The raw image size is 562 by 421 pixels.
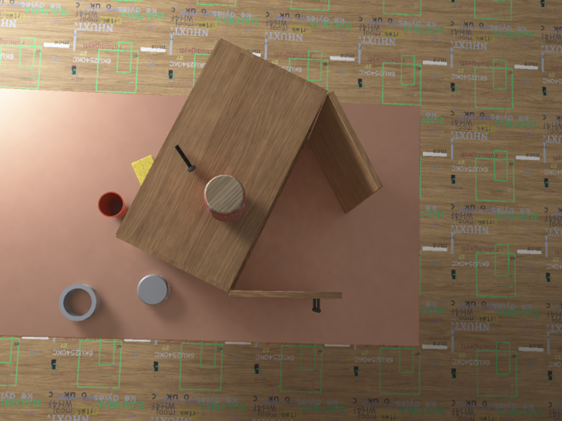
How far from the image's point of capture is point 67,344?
2449mm

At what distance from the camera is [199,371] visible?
246.3cm

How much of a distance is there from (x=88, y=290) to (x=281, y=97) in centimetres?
77.9

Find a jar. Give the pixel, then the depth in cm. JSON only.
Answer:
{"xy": [225, 198], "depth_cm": 128.7}

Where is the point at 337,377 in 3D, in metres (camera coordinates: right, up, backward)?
(0.210, -0.623, -2.487)

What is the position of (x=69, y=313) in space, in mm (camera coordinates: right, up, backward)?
(-572, -278, -1807)

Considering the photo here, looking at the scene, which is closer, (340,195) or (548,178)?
(340,195)

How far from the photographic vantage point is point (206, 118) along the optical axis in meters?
1.45

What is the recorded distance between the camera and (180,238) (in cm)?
141.0

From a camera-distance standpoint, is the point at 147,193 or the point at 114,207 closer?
the point at 147,193

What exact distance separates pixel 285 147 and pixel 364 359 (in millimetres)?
1299

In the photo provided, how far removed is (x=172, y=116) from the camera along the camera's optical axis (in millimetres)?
1925

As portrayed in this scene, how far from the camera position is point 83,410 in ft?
7.95

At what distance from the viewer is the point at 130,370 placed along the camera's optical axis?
245.0 centimetres

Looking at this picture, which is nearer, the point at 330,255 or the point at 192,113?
the point at 192,113

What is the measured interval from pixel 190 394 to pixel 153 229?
1223 millimetres

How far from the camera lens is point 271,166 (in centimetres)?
143.9

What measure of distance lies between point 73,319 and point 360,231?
82.6 cm
